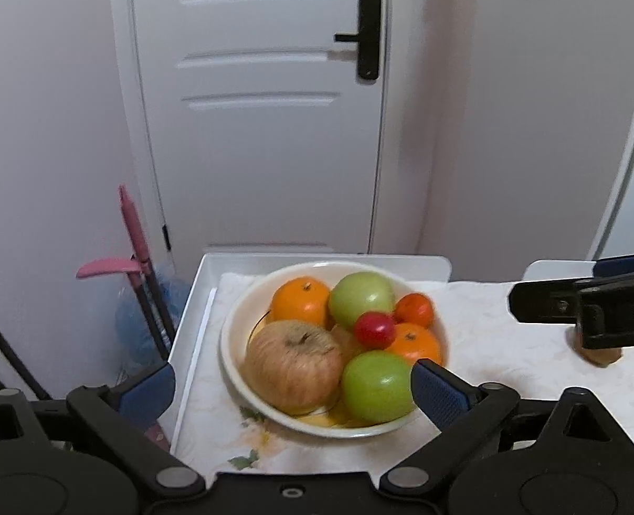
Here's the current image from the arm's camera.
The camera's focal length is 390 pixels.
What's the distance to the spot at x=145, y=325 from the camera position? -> 882 millimetres
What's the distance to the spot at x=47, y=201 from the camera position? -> 730 millimetres
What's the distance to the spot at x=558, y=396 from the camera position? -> 308 millimetres
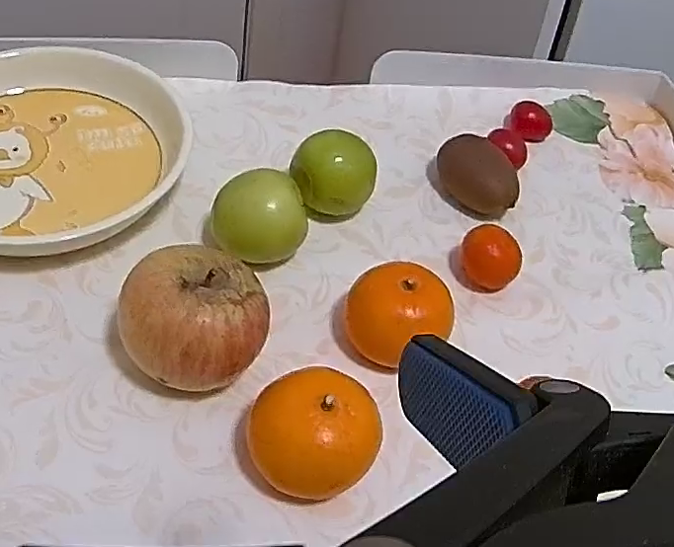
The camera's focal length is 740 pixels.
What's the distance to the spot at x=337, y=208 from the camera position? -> 453 millimetres
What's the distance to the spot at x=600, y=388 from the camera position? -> 412 millimetres
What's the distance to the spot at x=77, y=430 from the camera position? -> 337 millimetres
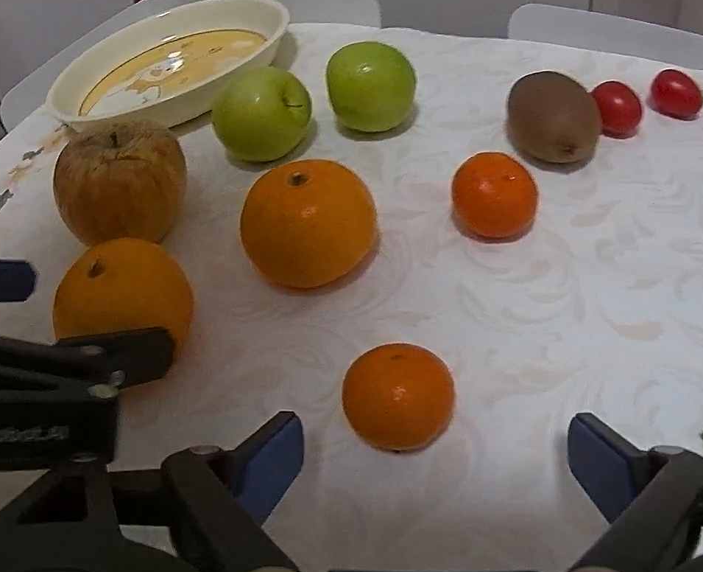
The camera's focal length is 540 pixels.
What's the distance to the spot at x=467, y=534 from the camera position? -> 160 millimetres
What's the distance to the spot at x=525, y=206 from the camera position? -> 226 millimetres
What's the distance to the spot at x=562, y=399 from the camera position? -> 184 millimetres
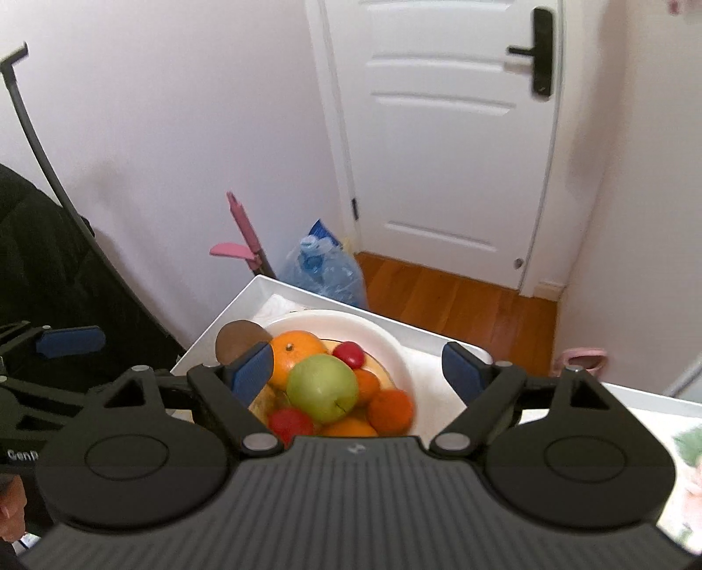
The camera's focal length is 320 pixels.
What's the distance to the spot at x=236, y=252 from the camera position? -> 554 millimetres
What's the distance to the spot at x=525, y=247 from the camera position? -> 1144 millimetres
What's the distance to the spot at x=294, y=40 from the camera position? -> 885 millimetres
